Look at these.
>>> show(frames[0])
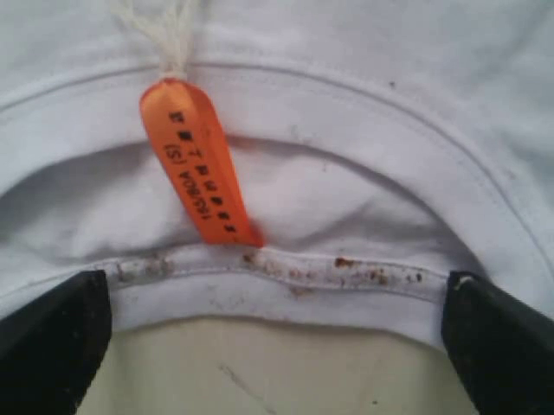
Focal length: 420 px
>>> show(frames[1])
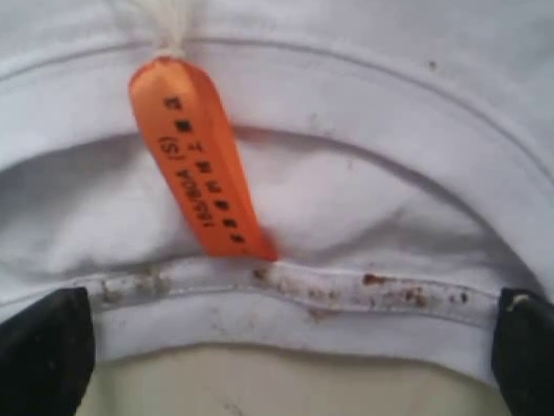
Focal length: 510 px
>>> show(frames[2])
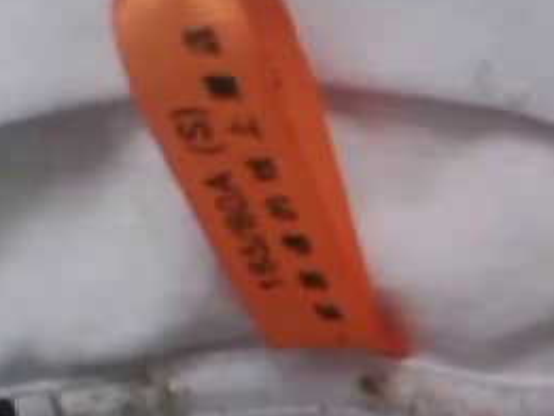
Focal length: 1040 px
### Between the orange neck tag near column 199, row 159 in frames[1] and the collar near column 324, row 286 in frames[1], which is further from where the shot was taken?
the collar

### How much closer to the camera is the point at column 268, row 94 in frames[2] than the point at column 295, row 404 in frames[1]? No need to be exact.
0.04 metres

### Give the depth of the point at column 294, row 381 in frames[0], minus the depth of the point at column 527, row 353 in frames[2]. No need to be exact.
0.03 metres

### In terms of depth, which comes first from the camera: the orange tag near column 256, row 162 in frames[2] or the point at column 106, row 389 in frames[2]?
the orange tag near column 256, row 162 in frames[2]

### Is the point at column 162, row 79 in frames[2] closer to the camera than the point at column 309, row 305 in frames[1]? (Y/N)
Y

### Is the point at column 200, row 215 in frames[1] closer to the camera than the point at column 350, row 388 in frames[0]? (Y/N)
Y

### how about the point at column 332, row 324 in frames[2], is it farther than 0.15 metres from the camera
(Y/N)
N

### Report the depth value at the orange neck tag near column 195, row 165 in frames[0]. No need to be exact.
~0.11 metres

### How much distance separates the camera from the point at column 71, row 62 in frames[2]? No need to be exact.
~0.12 metres

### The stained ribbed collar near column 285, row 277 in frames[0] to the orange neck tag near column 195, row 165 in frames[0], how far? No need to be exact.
~0.05 metres

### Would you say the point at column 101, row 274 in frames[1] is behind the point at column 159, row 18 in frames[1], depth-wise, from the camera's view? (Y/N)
Y

